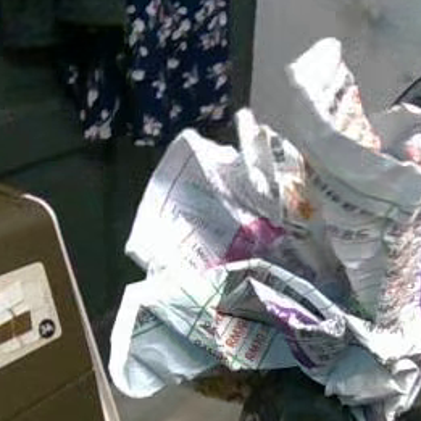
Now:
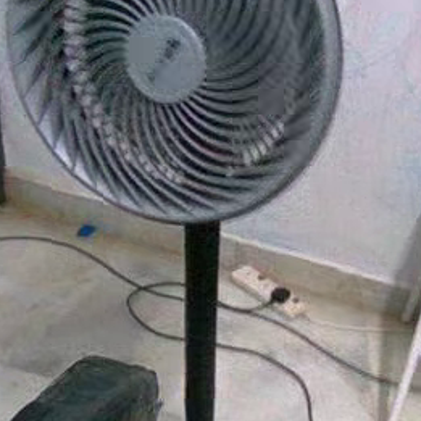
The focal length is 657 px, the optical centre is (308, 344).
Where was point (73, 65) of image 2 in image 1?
hidden
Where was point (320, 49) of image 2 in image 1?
out of view
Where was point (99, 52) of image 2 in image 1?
out of view
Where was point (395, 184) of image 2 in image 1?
out of view
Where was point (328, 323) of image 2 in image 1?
out of view
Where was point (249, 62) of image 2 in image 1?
out of view
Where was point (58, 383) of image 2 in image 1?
on the gripper
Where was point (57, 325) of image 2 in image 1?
hidden
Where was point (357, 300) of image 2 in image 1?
out of view
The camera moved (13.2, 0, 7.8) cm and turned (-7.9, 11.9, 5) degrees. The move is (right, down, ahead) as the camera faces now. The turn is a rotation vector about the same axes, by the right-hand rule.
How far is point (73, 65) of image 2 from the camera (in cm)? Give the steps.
Match in image 1: hidden, so can't triangulate
Estimated depth ≈ 50.5 cm
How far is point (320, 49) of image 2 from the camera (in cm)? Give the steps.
Match in image 1: out of view, so can't triangulate
Estimated depth ≈ 48.2 cm
